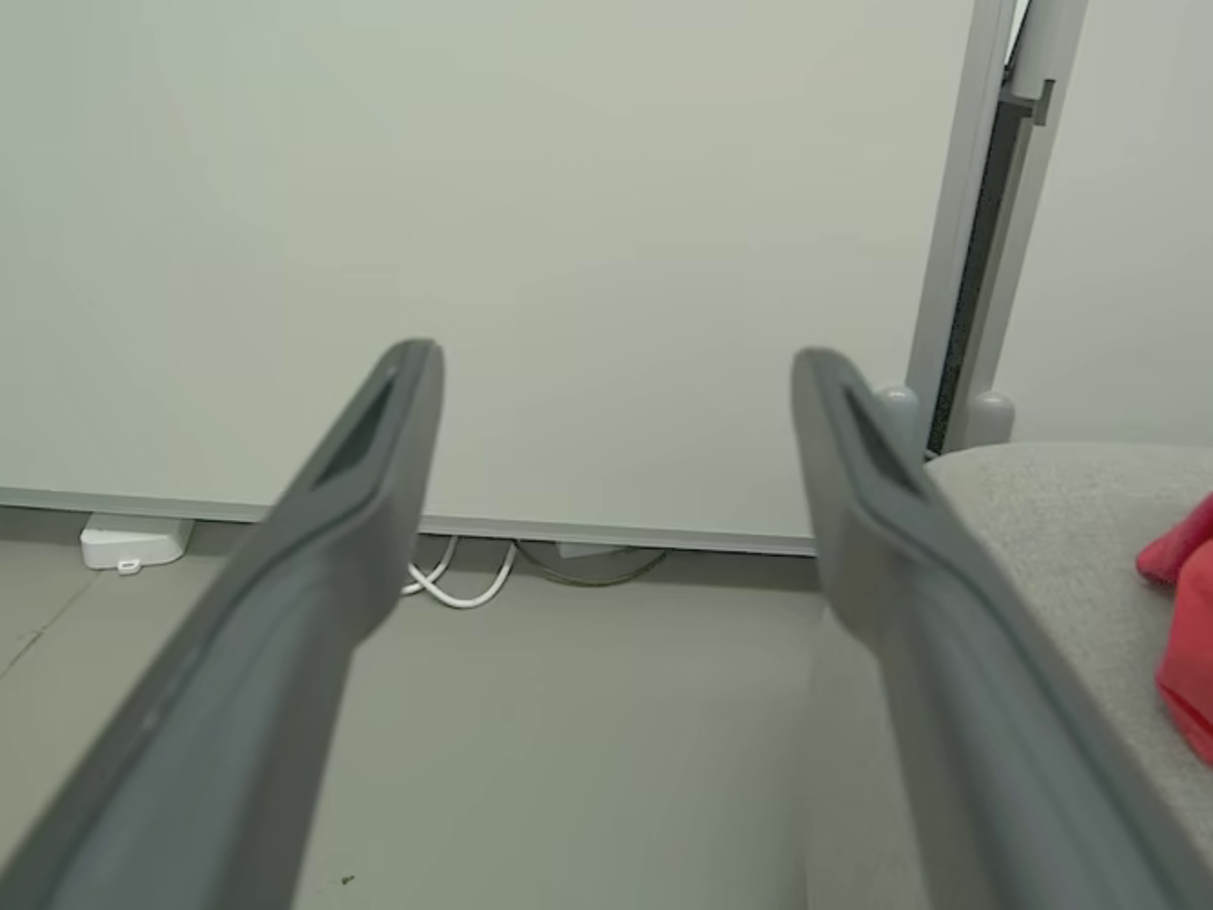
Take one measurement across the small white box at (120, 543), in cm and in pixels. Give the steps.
True size ≈ 9.7 cm
Edge pixels: (80, 541), (183, 548)
Apparent size = sqrt((183 - 80)^2 + (548 - 541)^2) = 103 px
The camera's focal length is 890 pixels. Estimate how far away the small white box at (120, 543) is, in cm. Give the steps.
Depth = focal length * true size / apparent size = 890 * 9.7 / 103 = 83.8 cm
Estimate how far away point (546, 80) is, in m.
0.659
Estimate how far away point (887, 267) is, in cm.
70.7
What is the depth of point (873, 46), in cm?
63.7
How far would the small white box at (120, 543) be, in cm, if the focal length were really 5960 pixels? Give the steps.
Depth = focal length * true size / apparent size = 5960 * 9.7 / 103 = 561.3 cm
